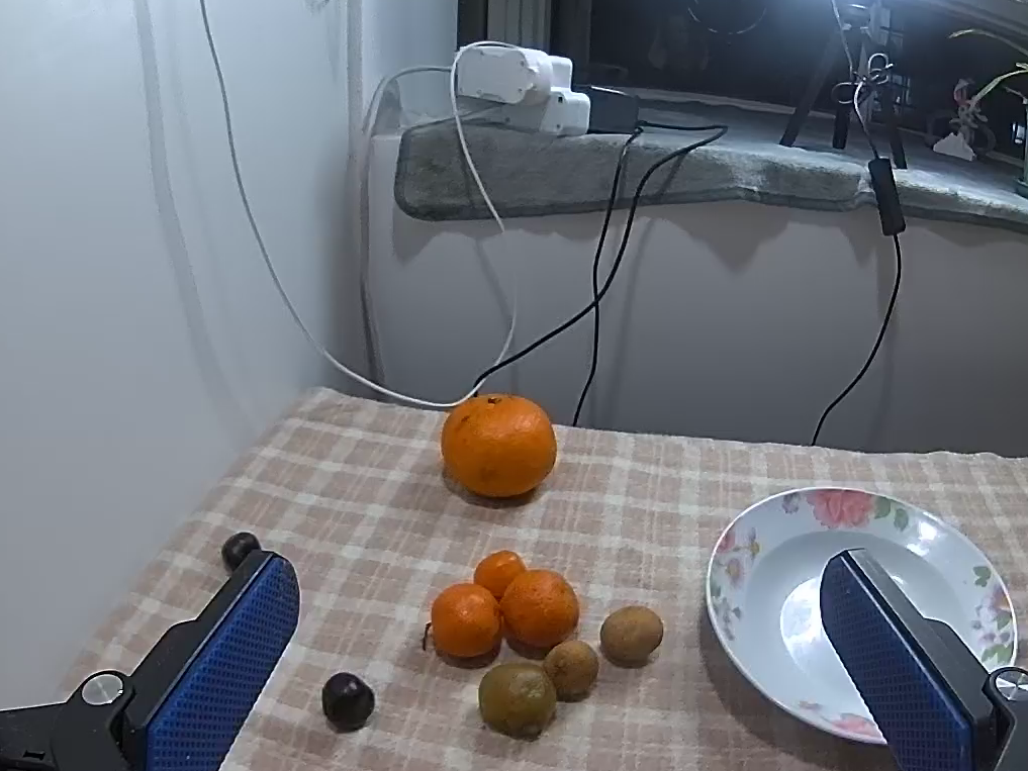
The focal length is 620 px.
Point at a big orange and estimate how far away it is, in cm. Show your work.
Location: (497, 444)
Edges: (440, 447), (557, 447)
Size in pixels = 557 − 440 = 117 px
Real size ≈ 7.3 cm
Depth = focal length × real size ÷ size in pixels = 620 × 7.3 ÷ 117 = 38.7 cm
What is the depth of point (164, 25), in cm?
26.5
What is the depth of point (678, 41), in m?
1.145
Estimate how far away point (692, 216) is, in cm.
53.5
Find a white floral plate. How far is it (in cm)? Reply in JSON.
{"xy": [741, 542], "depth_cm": 32.2}
